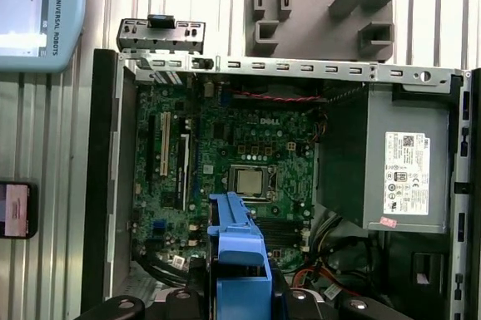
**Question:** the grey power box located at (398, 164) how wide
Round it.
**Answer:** Close to 0.16 m.

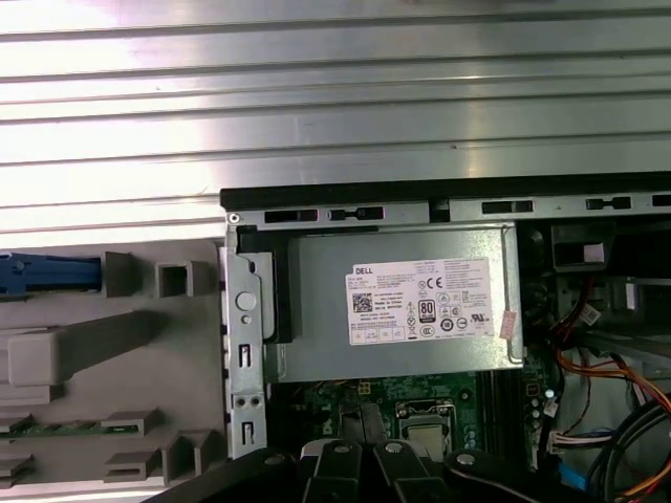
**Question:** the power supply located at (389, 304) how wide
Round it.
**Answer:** Close to 0.08 m.

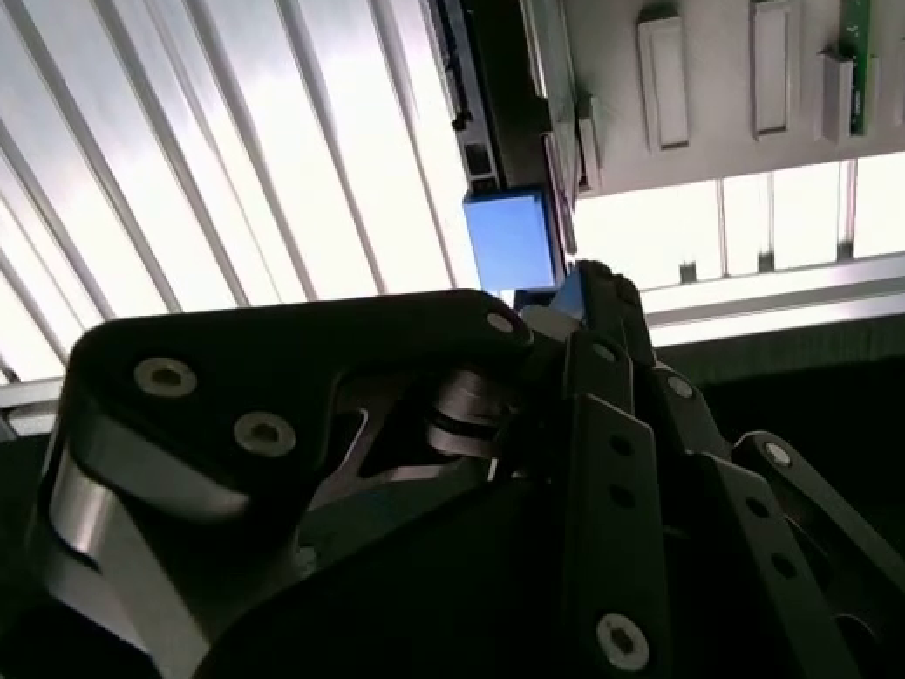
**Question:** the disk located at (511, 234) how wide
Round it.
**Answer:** Close to 0.02 m.

